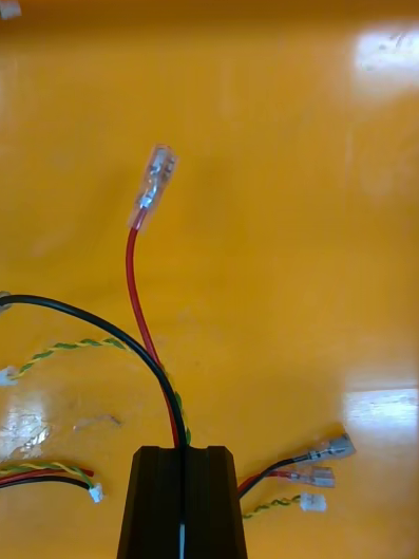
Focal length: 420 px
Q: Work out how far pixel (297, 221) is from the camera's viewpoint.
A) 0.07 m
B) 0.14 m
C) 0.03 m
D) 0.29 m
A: B
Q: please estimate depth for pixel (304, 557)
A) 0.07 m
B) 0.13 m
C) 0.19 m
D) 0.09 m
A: C
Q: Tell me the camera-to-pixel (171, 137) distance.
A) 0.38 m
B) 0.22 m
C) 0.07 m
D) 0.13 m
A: D
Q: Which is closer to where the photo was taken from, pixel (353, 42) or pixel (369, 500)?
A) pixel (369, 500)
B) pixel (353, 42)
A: B
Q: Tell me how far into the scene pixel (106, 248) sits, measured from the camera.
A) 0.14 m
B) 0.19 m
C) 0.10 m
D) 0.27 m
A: A
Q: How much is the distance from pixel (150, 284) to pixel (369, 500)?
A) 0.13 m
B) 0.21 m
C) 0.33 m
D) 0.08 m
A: A
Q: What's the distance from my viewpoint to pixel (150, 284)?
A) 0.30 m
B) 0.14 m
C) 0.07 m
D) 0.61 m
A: B
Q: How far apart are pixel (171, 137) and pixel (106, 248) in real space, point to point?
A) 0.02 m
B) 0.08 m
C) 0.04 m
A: C
